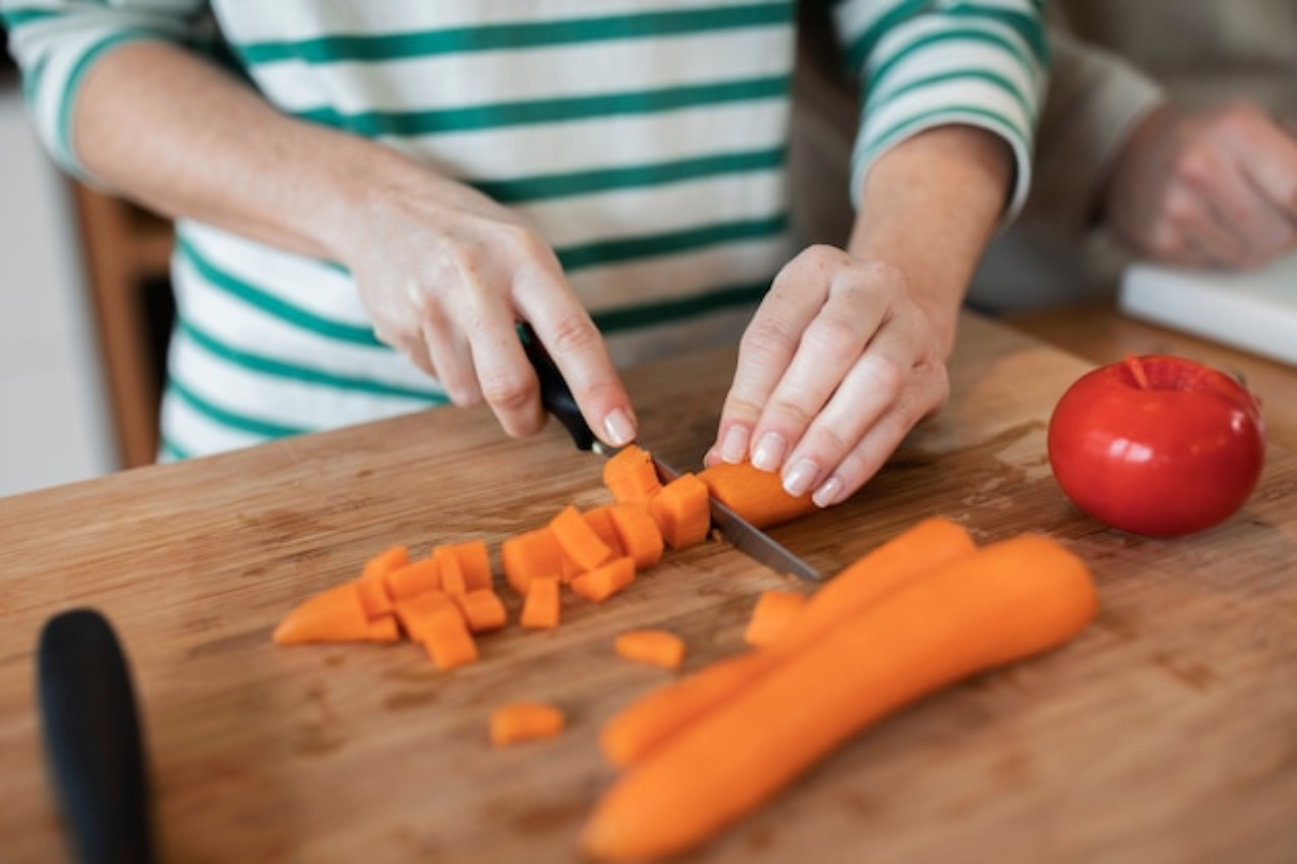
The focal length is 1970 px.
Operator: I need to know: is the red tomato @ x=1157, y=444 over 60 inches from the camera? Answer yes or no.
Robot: no
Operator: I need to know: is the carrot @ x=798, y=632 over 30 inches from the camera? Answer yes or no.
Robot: no
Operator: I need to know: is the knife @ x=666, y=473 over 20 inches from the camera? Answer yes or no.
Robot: yes
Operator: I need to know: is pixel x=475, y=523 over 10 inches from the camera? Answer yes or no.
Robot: yes
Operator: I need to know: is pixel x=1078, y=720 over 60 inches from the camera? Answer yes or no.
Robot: no
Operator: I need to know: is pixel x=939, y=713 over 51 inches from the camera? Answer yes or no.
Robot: no
